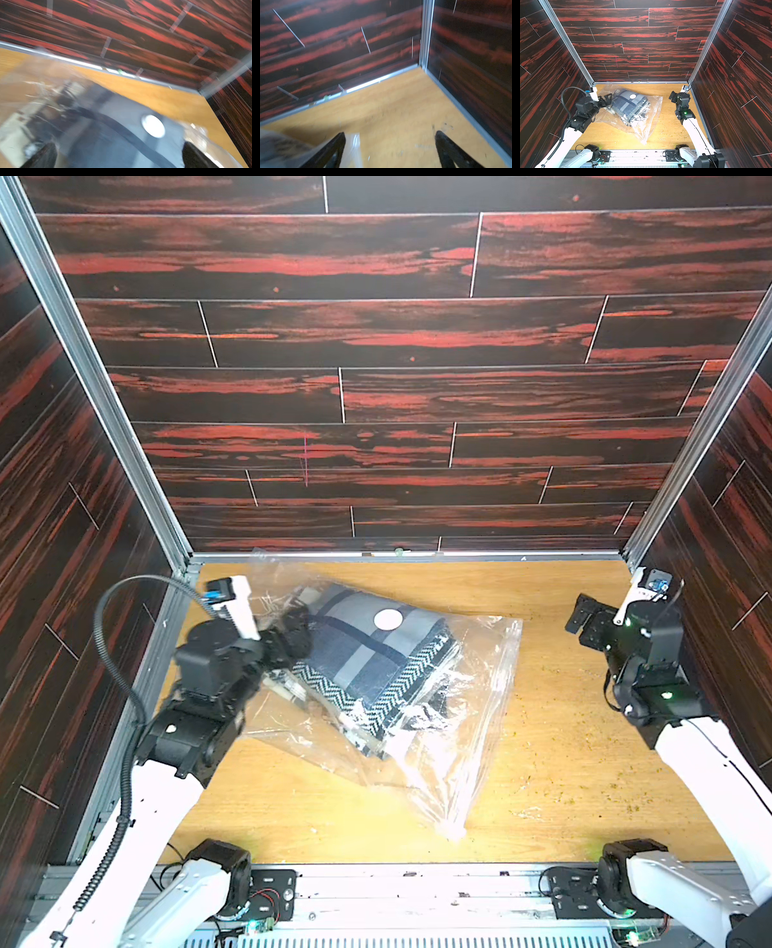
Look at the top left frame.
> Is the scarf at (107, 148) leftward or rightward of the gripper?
left
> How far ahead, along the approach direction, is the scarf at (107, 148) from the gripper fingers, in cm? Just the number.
10.3
